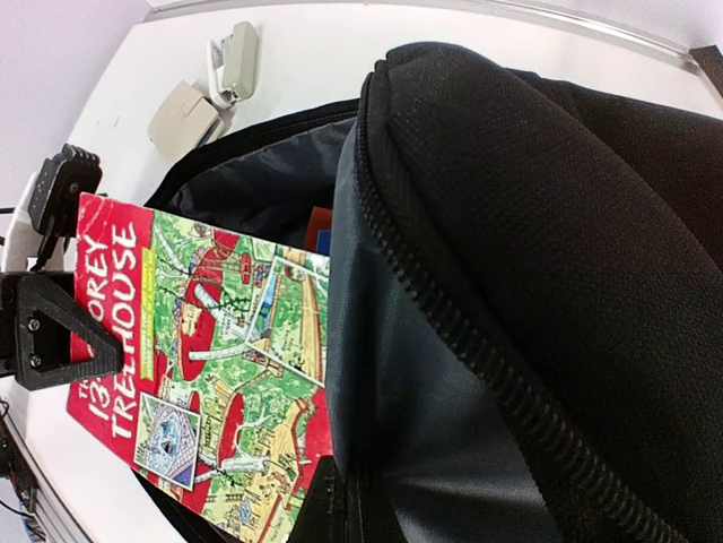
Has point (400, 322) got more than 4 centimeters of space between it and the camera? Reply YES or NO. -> YES
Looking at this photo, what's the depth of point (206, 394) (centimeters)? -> 15.2 centimeters
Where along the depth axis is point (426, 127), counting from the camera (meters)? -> 0.069 meters
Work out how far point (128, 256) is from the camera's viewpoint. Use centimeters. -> 16.1 centimeters
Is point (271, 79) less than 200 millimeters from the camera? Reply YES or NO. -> NO
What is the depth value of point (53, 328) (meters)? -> 0.165 meters
